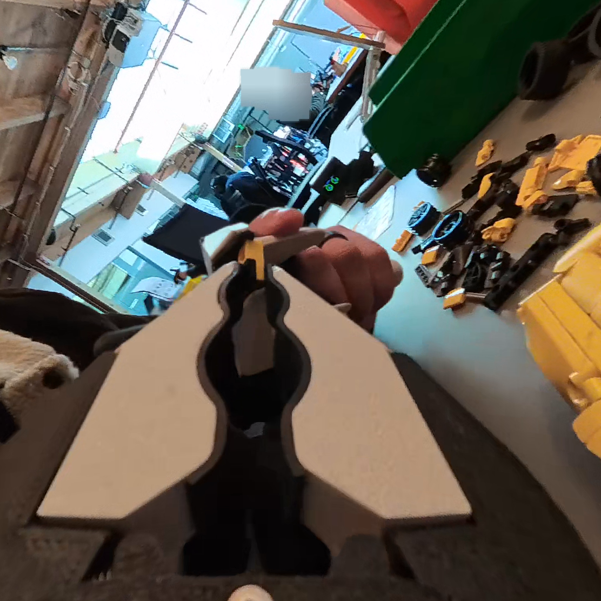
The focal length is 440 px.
Checking: how far is the spot at column 127, row 516 from my camera right now?
It's roughly 2.4 inches from the lens.
Checking: how far is the spot at column 565, row 407 from my camera right now?
It's roughly 7.9 inches from the lens.
Checking: how far is the spot at column 96, row 428 from my camera right now?
It's roughly 2.9 inches from the lens.
Checking: how far is the spot at column 159, row 368 from my camera right now?
It's roughly 3.4 inches from the lens.
Checking: how far is the spot at column 115, row 396 from my camera right now?
It's roughly 3.1 inches from the lens.
